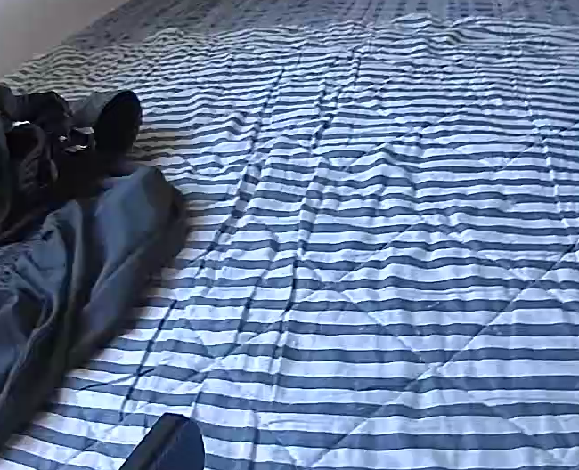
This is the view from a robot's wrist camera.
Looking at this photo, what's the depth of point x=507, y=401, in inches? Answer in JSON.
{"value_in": 11.4}
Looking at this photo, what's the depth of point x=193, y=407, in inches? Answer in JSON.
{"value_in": 12.9}
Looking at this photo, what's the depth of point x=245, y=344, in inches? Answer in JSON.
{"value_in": 14.2}
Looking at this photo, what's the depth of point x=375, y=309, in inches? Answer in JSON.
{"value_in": 14.4}
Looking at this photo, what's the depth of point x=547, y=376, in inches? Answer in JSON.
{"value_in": 11.6}
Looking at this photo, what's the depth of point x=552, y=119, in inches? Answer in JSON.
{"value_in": 20.7}
